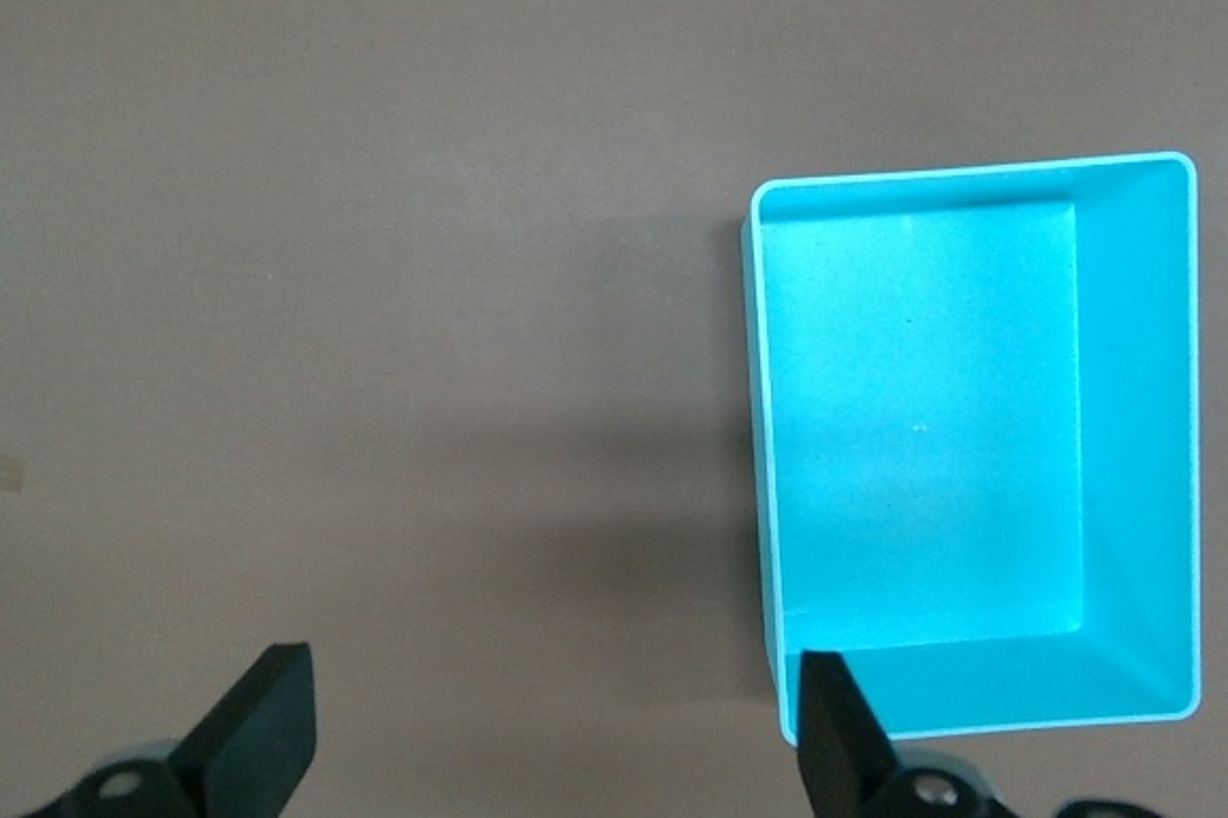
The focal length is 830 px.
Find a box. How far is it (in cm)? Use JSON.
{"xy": [970, 334], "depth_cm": 54.6}
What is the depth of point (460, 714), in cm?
56.9
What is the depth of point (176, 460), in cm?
55.3
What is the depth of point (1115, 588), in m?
0.525
